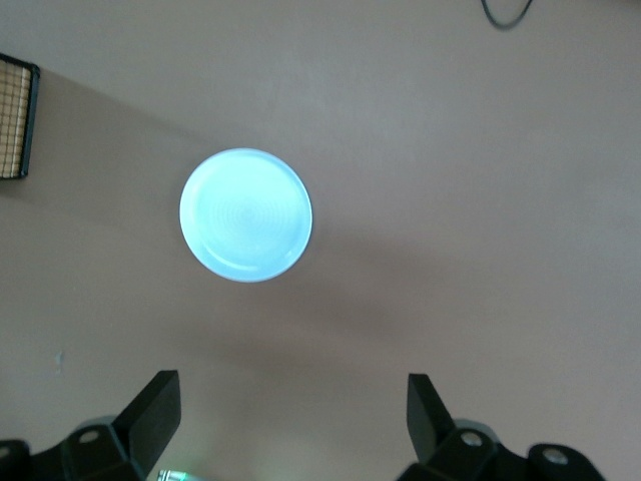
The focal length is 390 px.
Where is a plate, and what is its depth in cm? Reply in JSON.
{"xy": [245, 215], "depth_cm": 55.6}
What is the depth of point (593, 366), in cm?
59.0
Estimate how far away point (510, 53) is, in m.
0.502
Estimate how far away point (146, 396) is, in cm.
12.7
